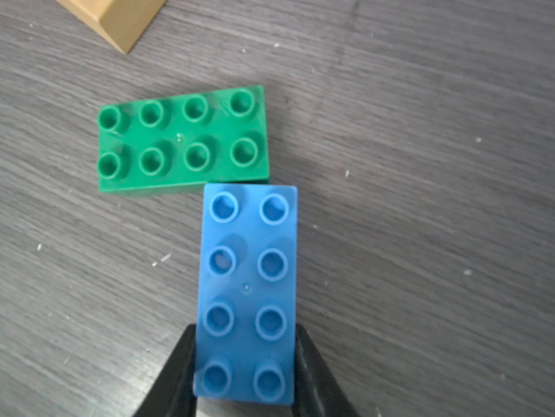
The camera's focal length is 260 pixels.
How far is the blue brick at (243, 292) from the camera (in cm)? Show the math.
True size ≈ 3.0 cm
Edges: (198, 291), (295, 295)
Apparent size = sqrt((295 - 198)^2 + (295 - 291)^2) = 97 px
Depth = focal length * true size / apparent size = 260 * 3.0 / 97 = 8.0 cm
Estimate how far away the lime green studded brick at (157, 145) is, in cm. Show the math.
True size ≈ 6.2 cm
Edges: (98, 153), (266, 132)
Apparent size = sqrt((266 - 98)^2 + (153 - 132)^2) = 169 px
Depth = focal length * true size / apparent size = 260 * 6.2 / 169 = 9.5 cm
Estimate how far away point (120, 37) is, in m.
0.12
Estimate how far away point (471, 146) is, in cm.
9.8
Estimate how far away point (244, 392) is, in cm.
7.5
